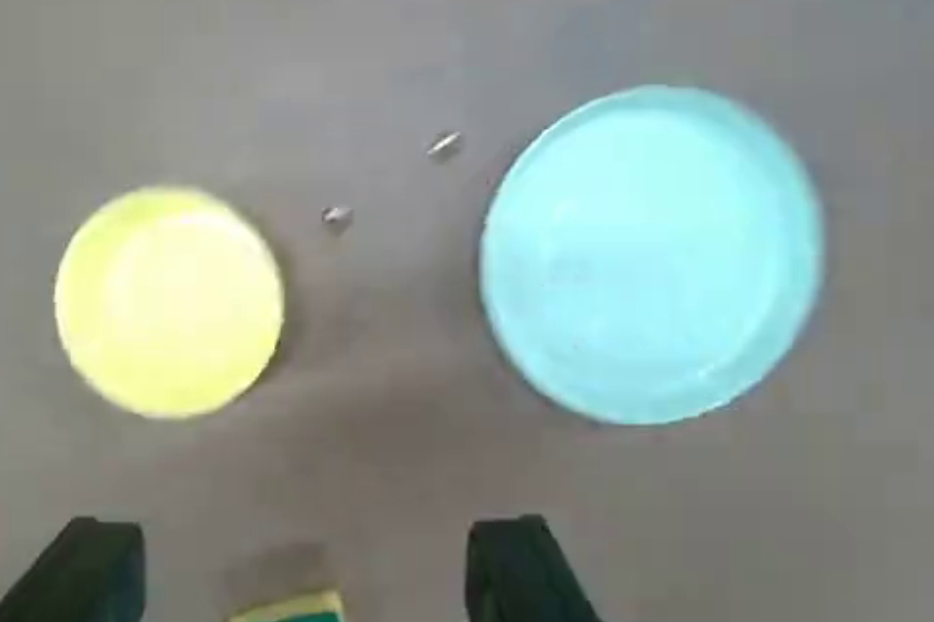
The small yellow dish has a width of 124 millimetres.
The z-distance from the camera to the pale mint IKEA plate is 428 millimetres.
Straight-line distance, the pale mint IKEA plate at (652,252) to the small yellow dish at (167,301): 276 millimetres.
